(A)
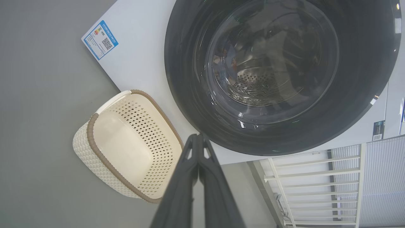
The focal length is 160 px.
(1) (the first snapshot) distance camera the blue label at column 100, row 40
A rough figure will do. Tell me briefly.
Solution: 43 centimetres.
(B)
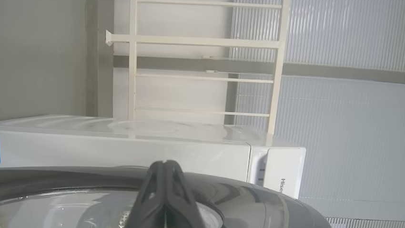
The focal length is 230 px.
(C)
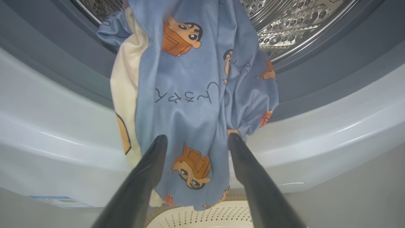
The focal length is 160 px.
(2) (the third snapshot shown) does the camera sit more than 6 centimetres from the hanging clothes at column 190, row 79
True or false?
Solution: true
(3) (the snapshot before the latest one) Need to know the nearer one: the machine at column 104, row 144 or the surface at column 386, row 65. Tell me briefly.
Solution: The machine at column 104, row 144 is in front.
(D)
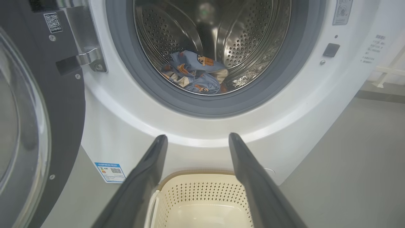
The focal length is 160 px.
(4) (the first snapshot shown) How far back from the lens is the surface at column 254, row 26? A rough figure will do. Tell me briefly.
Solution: 34 centimetres from the camera.
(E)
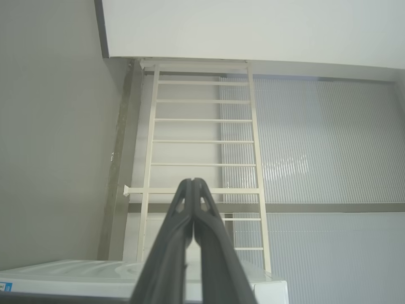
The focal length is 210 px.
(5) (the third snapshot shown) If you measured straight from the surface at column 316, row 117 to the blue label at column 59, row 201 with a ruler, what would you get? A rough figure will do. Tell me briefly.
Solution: It comes to 42 centimetres.
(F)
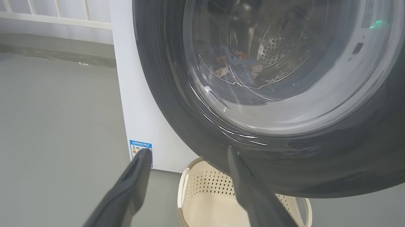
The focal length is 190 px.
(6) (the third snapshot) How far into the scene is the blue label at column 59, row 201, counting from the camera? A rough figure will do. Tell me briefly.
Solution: Depth: 27 centimetres.
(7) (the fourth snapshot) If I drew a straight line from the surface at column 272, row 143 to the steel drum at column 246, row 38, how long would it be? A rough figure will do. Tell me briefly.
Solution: Around 36 centimetres, point to point.
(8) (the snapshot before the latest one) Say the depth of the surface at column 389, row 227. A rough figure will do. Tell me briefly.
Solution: I'd estimate 128 centimetres.
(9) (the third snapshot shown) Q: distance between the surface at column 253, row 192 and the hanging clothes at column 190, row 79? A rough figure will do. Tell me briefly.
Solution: Straight line: 9 centimetres.
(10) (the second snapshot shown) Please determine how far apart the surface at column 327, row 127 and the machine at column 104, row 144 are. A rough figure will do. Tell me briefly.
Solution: They're about 122 centimetres apart.
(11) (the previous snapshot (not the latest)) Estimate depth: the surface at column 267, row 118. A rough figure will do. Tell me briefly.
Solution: Maybe 145 centimetres.
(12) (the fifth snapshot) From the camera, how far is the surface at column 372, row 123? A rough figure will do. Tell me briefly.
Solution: Roughly 143 centimetres from the viewpoint.
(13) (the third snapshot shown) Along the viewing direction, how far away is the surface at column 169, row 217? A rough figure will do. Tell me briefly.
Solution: Its depth is about 28 centimetres.
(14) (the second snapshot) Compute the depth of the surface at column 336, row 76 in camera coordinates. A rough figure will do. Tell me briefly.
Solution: Roughly 127 centimetres from the viewpoint.
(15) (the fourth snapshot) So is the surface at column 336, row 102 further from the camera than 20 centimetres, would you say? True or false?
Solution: true
